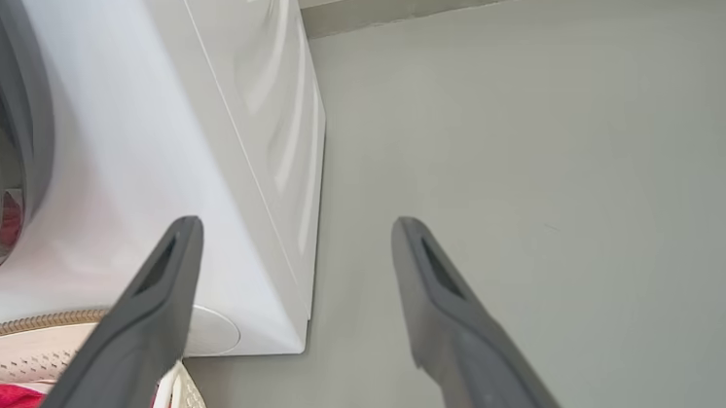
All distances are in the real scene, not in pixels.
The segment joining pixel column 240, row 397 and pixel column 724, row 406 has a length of 0.42 m.
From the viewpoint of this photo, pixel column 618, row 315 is 0.52 m away.
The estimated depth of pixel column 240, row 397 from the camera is 0.50 m.
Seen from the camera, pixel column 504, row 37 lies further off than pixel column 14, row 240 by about 0.61 m.
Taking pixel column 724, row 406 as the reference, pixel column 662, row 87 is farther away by 0.30 m.
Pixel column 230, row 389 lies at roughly 0.51 m from the camera.
